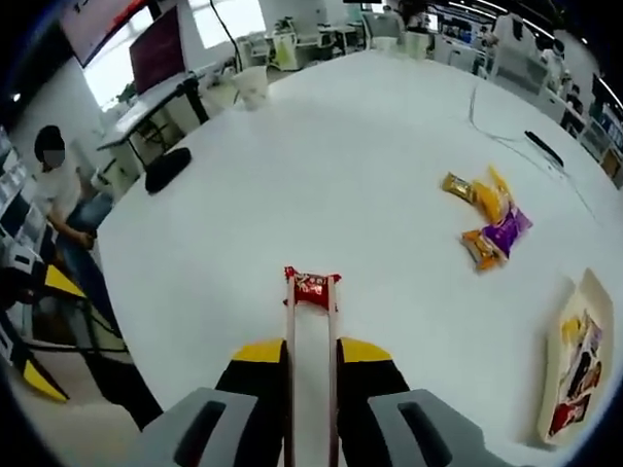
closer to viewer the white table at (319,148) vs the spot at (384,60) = white table at (319,148)
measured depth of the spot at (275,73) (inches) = 114.8
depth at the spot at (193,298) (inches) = 7.2
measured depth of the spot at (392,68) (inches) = 18.8
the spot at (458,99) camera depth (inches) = 13.4
